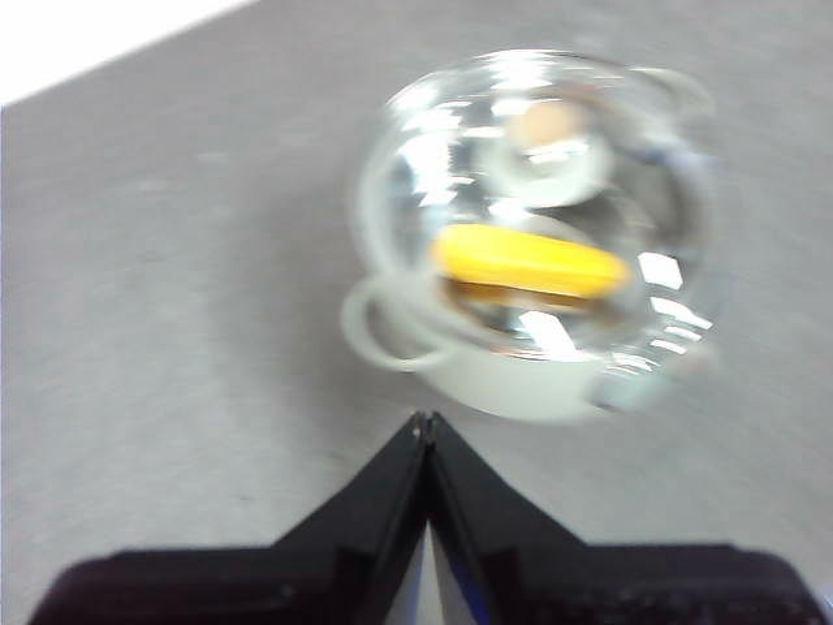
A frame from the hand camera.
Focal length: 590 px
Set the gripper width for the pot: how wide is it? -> 22.1 cm.
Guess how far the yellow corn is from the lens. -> 41.8 cm.
